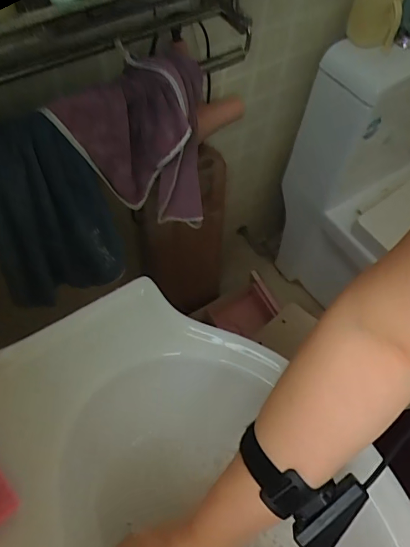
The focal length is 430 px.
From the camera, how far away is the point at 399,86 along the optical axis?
806mm

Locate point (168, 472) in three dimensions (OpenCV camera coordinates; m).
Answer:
(-0.042, 0.228, 0.500)

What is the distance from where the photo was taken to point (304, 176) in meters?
1.062

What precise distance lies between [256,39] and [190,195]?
30.7cm

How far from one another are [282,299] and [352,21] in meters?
0.755

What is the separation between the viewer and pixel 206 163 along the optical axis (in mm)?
840

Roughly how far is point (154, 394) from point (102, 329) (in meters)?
0.095

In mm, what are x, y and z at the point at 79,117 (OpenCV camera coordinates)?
(-154, -191, 534)

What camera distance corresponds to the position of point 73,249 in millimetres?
697

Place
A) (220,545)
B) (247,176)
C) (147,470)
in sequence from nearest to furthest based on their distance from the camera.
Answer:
(220,545)
(147,470)
(247,176)

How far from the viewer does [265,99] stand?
0.886 meters

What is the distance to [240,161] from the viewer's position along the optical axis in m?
1.024

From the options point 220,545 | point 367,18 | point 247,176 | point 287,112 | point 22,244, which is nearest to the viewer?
point 220,545

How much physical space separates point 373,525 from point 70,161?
1.763ft

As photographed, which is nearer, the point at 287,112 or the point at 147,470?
the point at 147,470

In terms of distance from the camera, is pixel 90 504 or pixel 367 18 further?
pixel 367 18

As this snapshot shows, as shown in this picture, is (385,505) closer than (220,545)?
No

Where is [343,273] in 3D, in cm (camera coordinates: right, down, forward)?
(39.8, -0.1, 125.3)

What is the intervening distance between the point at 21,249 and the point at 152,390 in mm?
304

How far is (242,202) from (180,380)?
2.537ft

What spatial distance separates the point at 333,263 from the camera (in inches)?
49.08

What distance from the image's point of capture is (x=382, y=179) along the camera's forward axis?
107.9 cm

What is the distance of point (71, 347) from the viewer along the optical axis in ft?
1.585
